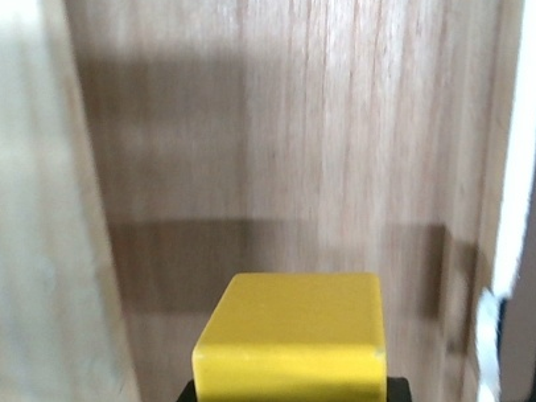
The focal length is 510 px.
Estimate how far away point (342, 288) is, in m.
0.16
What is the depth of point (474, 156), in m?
0.19
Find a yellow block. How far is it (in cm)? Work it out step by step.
Position in the image: (291, 384)
Edges: (196, 388), (386, 388)
Size in pixels = 386 − 196 = 190 px
True size ≈ 4.9 cm
Depth = focal length × true size ÷ size in pixels = 510 × 4.9 ÷ 190 = 13.2 cm
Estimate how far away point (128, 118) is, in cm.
23.7
